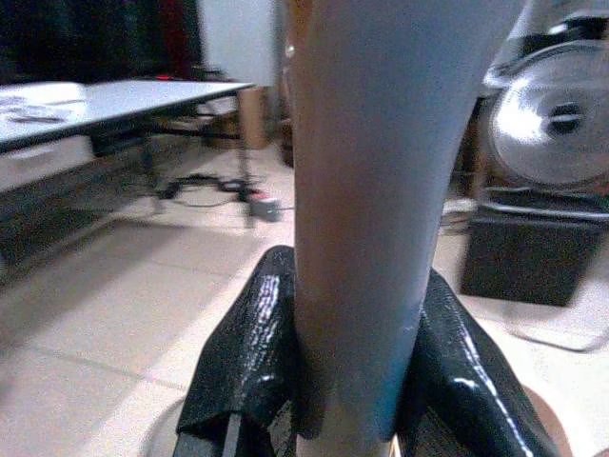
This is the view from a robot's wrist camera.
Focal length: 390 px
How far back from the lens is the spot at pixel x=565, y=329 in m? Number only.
1.118
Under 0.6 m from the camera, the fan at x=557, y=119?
no
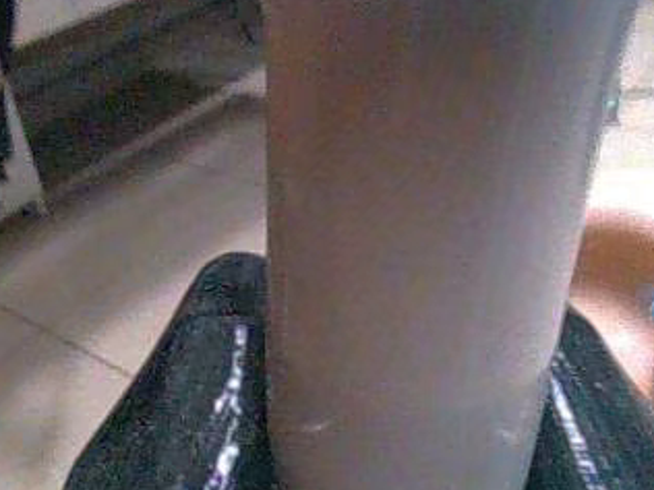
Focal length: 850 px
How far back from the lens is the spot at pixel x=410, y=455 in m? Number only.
0.058
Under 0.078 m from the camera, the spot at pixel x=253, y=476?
yes
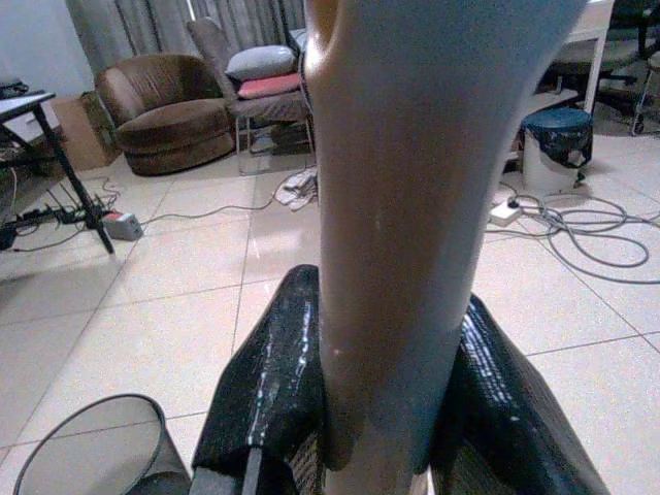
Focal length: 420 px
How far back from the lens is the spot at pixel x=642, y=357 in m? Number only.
0.953
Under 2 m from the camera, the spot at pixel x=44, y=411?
yes
